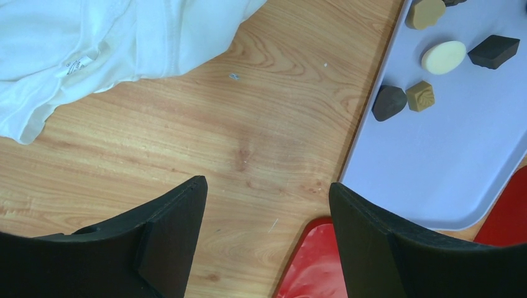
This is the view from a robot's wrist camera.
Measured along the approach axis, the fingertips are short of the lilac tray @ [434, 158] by 11.4 cm.
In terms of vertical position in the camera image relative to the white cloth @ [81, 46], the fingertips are further down.
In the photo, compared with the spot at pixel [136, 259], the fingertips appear higher.
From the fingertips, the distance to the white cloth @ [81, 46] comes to 14.0 cm.
